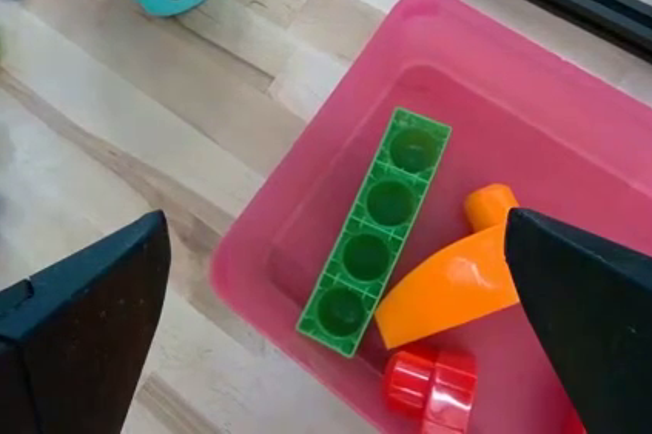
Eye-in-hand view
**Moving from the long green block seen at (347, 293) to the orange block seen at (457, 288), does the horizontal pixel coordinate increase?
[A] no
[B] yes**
[B] yes

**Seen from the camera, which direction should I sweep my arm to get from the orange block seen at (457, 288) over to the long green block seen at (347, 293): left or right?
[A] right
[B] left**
[B] left

